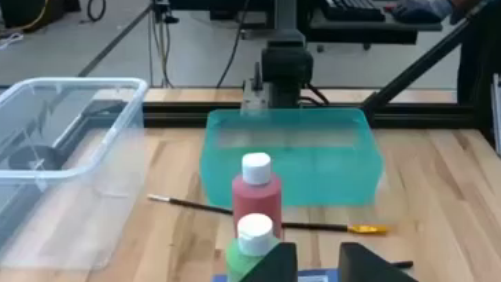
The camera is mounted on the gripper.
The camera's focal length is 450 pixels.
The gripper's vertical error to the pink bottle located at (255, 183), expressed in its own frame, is 4 inches down.
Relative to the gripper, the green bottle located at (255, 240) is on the left.
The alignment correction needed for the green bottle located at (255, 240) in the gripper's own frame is 1 inch left and 4 inches down.
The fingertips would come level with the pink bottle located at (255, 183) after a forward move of 12 inches.
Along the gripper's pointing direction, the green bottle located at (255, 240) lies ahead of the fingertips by 8 inches.
